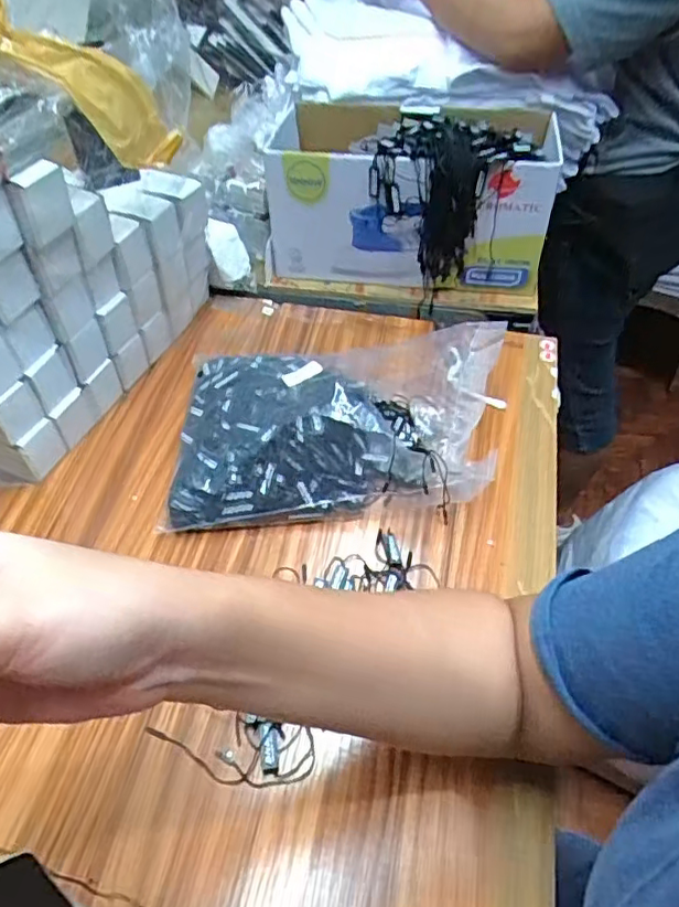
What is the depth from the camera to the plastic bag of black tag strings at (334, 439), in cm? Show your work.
Opposite edges: (180, 439), (505, 406)
Actual span parallel to the image plane ≈ 26.5 cm
Span in pixels = √((505 - 180)² + (439 - 406)²) = 327 px
Focal length ≈ 640 px
Depth = focal length · actual span / span in pixels = 640 · 26.5 / 327 = 51.9 cm
